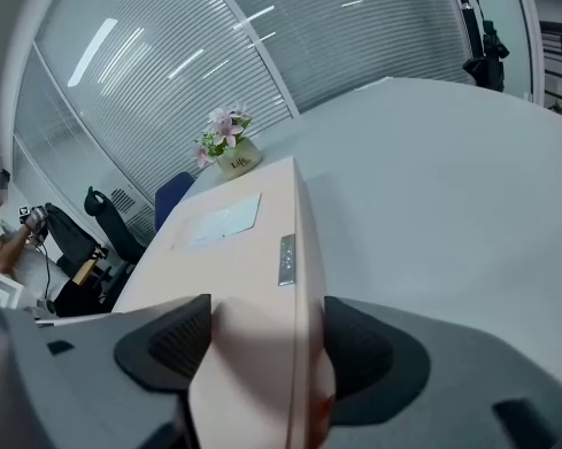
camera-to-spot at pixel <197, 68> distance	526 mm
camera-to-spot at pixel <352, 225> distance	189 mm
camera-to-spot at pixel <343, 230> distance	191 mm
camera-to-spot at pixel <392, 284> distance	130 mm
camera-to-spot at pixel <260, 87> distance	611 mm
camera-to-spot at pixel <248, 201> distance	145 mm
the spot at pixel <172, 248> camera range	149 mm
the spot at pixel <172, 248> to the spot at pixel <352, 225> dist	191 mm
